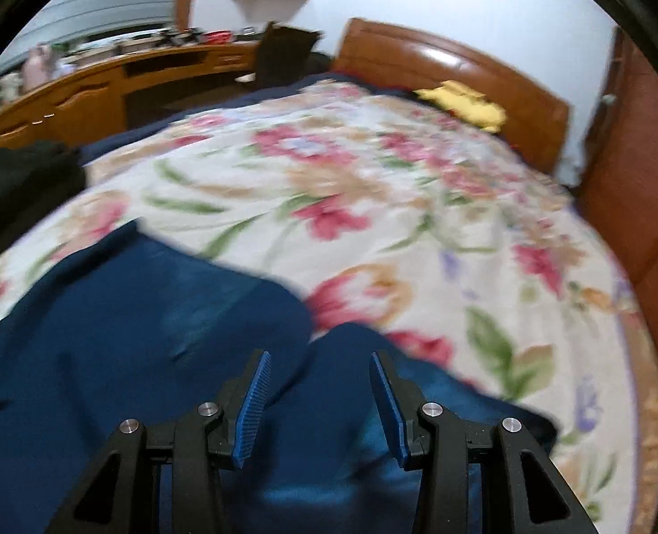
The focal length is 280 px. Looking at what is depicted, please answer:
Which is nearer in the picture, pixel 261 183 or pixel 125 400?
pixel 125 400

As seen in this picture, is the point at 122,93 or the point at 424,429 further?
the point at 122,93

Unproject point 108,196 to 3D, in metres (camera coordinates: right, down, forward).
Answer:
(-0.231, -0.081, 0.224)

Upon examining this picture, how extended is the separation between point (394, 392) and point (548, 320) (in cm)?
23.7

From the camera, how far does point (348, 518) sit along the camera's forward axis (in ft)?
0.287

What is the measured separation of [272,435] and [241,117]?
0.557 meters

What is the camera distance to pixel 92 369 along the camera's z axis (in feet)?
0.370

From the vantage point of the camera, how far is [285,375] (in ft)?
0.452

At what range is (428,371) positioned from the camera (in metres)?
0.149

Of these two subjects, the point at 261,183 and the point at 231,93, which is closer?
the point at 261,183

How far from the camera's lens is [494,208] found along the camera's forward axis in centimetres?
38.7

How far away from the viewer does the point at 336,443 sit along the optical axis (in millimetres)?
117

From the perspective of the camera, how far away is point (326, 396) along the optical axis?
133 millimetres

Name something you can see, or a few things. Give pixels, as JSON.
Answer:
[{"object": "long wooden desk", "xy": [76, 99]}]

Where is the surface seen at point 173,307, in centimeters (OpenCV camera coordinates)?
(-9.8, 2.4, 15.7)

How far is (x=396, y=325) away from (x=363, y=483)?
102 mm

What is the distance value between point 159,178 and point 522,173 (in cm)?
98.3

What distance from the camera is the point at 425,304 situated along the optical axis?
0.198 metres
